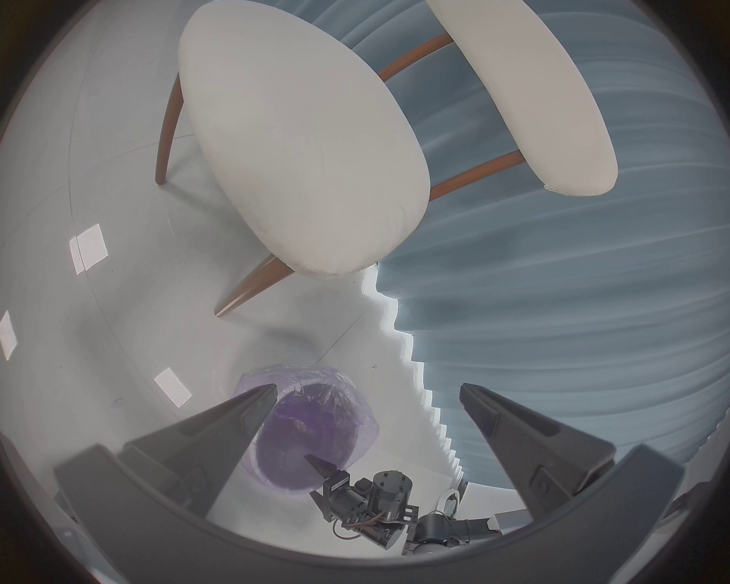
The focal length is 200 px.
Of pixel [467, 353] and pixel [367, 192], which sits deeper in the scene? pixel [467, 353]
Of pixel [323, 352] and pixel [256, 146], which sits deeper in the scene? pixel [323, 352]
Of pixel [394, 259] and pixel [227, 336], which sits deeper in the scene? pixel [394, 259]
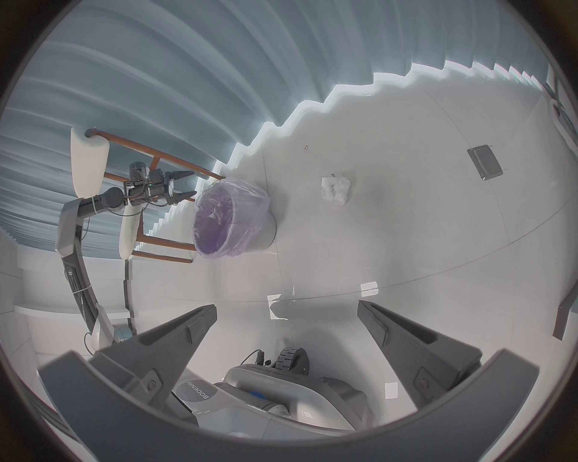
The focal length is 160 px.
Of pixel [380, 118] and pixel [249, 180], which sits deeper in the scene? pixel [249, 180]
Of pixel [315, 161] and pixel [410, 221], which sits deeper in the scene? pixel [315, 161]
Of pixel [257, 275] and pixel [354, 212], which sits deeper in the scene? pixel [257, 275]
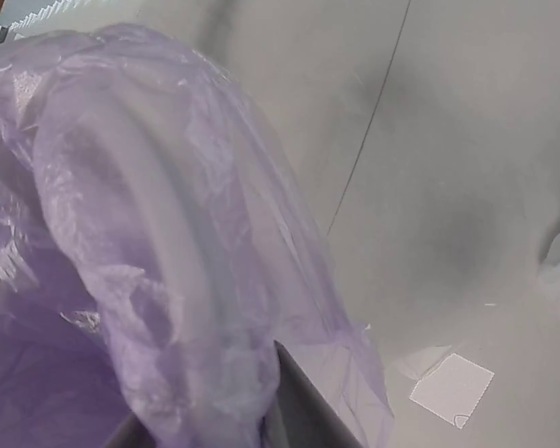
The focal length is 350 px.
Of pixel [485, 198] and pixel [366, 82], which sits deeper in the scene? pixel [366, 82]
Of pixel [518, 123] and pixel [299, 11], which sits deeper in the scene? pixel [299, 11]
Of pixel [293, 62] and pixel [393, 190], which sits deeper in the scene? pixel [293, 62]
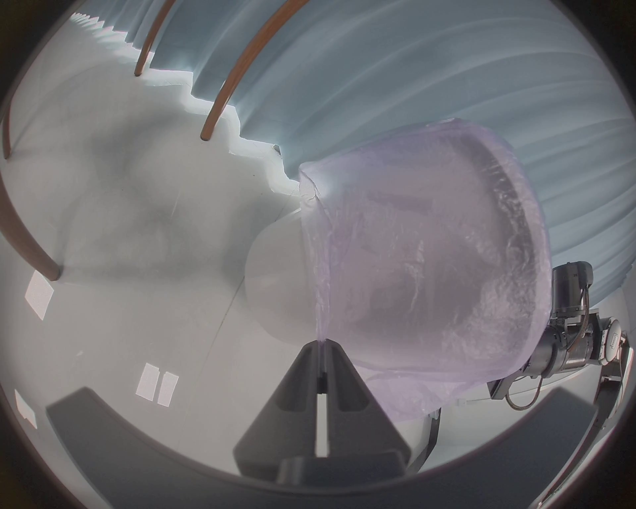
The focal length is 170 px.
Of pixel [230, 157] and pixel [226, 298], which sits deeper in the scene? pixel [230, 157]
